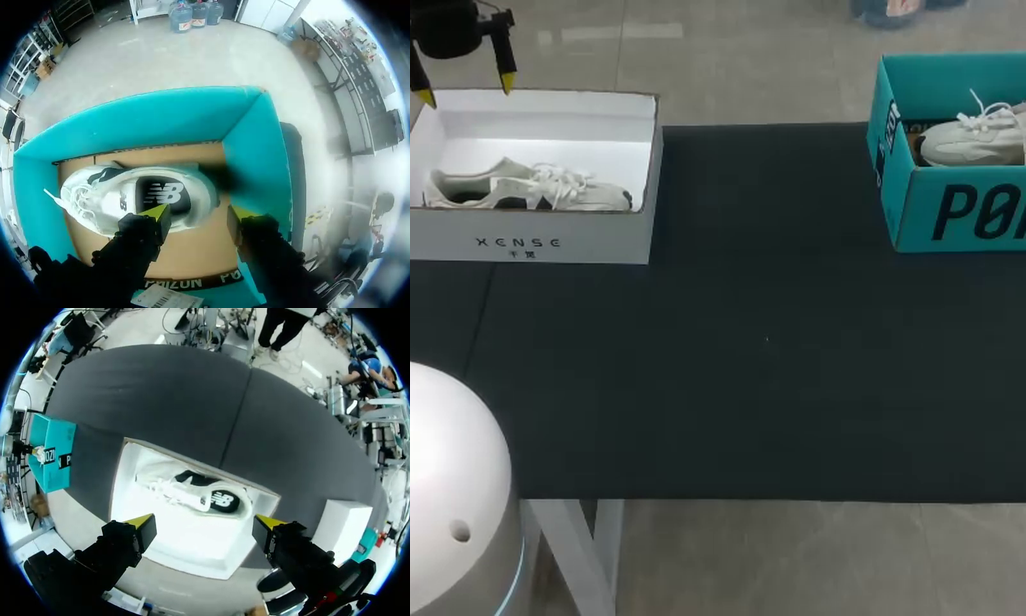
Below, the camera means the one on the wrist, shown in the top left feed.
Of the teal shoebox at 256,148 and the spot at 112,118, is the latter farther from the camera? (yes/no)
No.
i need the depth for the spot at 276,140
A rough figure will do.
I'd estimate 0.09 m.
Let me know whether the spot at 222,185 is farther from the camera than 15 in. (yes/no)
No.
